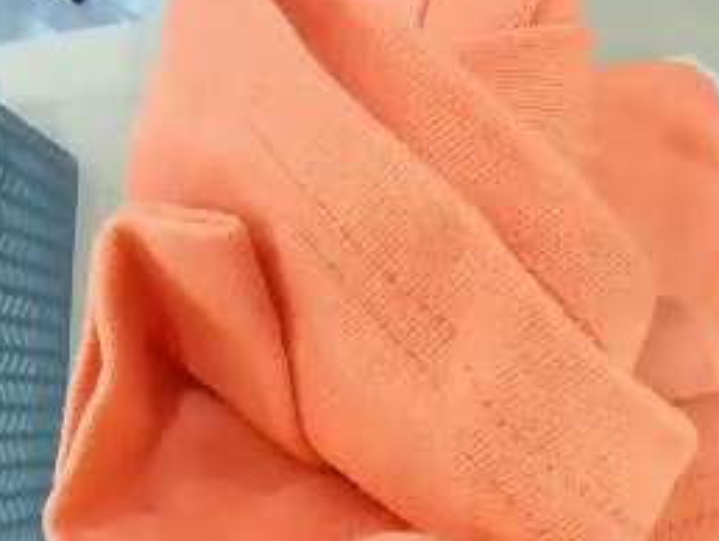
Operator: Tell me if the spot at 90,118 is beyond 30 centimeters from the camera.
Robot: Yep
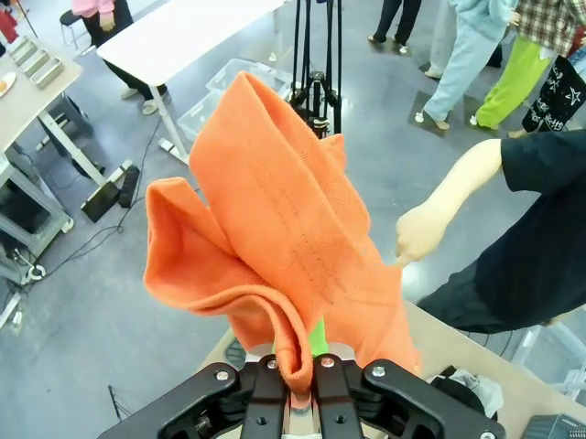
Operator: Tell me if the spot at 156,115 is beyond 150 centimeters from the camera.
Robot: Yep
